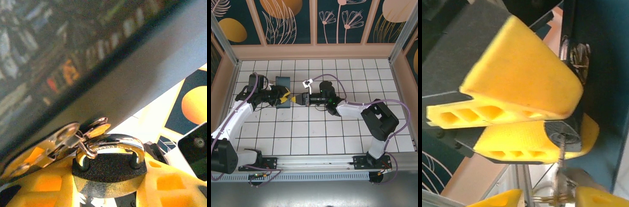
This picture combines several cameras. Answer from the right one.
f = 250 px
Point (567, 148) further away than point (570, 25)? Answer in JSON.
=> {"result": false}
Point (594, 1) further away than point (492, 62)? Answer in JSON.
=> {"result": true}
Estimate the distance from the camera to the thin key at (561, 155). [meters] Answer in JSON.
=> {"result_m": 0.102}
What's the distance to the blue box at (613, 49) from the camera position (meters)? Answer in JSON.
=> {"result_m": 0.100}
How far does point (561, 171) lie from the point of view of this shot (meters)? Answer in JSON.
=> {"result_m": 0.101}
Tell me if point (504, 181) is nearer to the camera than 0.31 m. Answer in JSON.
=> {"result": false}
